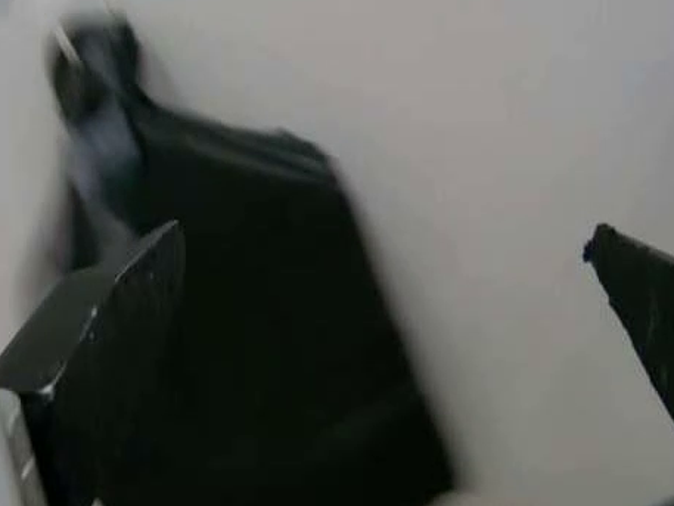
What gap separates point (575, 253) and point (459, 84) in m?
0.155

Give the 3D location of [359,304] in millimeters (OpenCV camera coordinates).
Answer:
(17, 31, 388)

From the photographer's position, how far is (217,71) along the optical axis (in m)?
0.389

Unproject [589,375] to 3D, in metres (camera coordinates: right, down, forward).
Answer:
(0.237, 0.086, 0.454)

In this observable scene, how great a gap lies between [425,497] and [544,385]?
13.8 cm

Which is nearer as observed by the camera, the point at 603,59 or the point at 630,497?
the point at 603,59

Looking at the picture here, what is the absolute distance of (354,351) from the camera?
0.406 meters

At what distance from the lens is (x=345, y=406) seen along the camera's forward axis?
1.394ft

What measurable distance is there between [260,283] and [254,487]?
0.505 ft

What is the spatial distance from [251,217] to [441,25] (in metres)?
0.189

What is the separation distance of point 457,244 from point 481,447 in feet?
0.538

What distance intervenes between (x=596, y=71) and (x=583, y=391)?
8.79 inches

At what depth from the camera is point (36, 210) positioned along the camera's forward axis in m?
0.421

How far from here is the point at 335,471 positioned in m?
0.443

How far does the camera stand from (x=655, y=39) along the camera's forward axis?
37.5cm

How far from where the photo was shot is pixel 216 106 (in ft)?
1.299

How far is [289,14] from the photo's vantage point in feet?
1.238

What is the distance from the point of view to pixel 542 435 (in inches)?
18.64

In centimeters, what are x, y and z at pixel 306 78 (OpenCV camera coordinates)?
(-2.6, -10.7, 38.9)
